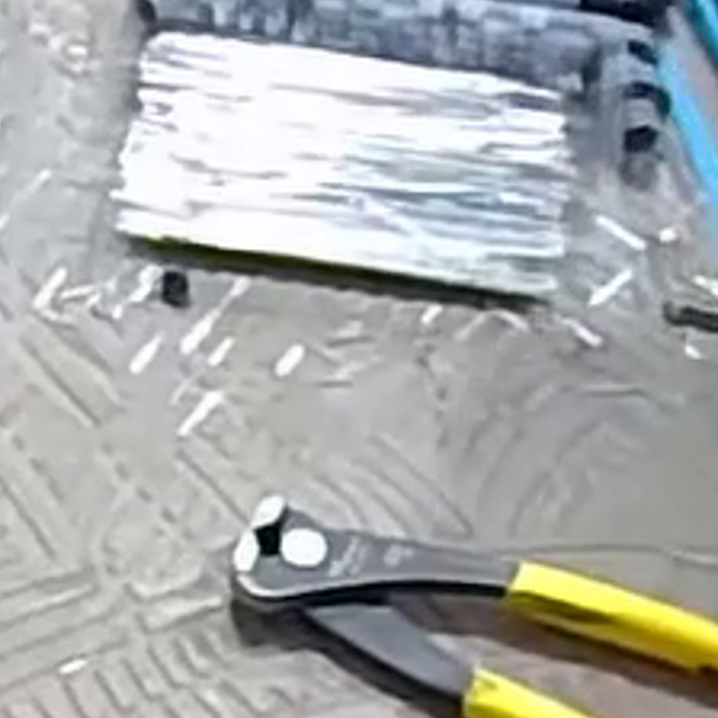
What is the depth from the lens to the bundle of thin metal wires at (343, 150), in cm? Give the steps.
Edges: (125, 130), (574, 200)
True size across the line of sight ≈ 12.9 cm
Size in pixels = √((574 - 125)² + (200 - 130)²) = 454 px
Focal length ≈ 1850 px
Distance = focal length · true size / size in pixels = 1850 · 12.9 / 454 = 52.6 cm
